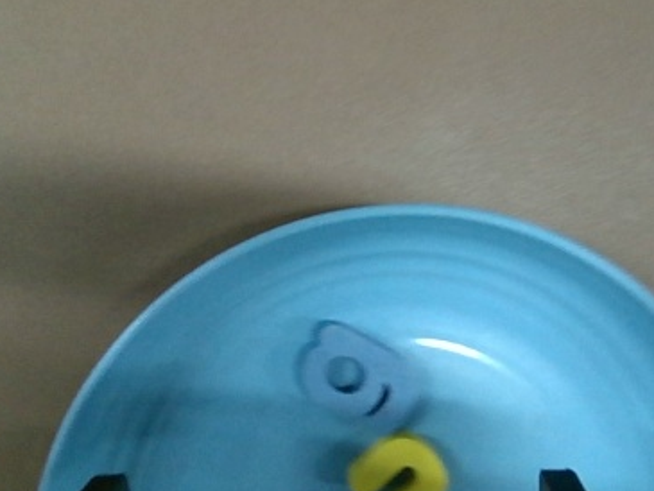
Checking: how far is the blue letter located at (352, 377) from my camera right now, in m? 0.199 meters
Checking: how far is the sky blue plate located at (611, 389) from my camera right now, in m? 0.191 meters
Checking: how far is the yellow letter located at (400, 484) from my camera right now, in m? 0.199 meters
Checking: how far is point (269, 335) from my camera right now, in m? 0.196 meters
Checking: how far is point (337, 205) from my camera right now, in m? 0.204 meters
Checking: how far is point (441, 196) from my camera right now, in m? 0.204 meters
